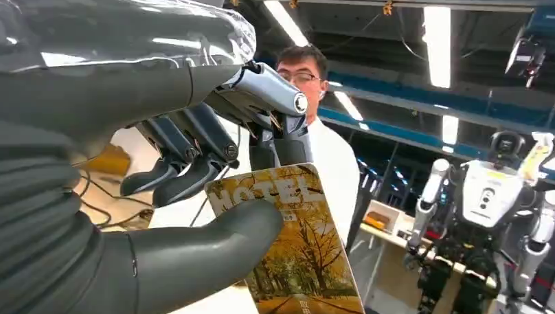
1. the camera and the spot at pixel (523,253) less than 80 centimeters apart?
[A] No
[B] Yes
A
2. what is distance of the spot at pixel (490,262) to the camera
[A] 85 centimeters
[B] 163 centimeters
B
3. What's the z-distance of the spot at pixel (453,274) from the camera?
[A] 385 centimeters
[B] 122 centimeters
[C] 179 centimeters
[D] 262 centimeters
C
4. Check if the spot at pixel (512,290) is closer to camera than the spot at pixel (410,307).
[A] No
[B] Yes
B
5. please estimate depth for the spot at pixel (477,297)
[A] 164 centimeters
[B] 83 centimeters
A
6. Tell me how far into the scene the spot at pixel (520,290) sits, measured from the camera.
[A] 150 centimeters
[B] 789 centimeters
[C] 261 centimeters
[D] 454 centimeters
A
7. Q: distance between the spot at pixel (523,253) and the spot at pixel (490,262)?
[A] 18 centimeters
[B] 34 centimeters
A
